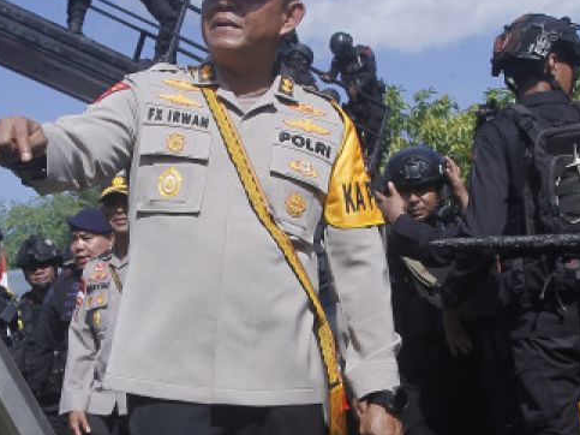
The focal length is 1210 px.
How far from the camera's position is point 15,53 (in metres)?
13.4

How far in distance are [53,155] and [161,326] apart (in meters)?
0.58

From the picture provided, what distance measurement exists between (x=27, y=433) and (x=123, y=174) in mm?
1383

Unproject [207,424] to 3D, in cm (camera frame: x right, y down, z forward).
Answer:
(-22, 54, 315)

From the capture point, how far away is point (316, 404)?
3.29 metres

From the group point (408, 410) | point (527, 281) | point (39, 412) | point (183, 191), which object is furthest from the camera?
point (408, 410)

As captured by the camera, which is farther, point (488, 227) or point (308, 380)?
point (488, 227)

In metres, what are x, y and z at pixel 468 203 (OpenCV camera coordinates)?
(0.75, -0.06, 5.08)

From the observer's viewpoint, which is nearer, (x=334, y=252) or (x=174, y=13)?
(x=334, y=252)

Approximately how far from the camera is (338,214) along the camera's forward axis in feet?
11.4

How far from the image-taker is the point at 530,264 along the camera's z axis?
16.0 ft

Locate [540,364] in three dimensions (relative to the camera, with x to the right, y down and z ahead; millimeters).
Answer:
(1006, 590, 4826)

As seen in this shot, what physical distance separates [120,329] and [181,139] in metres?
0.54

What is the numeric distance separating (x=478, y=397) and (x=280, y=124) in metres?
3.30

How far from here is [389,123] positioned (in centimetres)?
2217

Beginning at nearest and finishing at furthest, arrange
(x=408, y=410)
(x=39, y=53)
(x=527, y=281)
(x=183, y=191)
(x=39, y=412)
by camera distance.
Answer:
1. (x=39, y=412)
2. (x=183, y=191)
3. (x=527, y=281)
4. (x=408, y=410)
5. (x=39, y=53)

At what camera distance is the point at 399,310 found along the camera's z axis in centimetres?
640

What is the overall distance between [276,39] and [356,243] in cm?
63

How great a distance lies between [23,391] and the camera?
2.33 meters

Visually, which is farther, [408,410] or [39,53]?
[39,53]

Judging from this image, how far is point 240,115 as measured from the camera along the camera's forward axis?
342cm

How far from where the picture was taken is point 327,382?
335cm

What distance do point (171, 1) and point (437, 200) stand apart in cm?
806
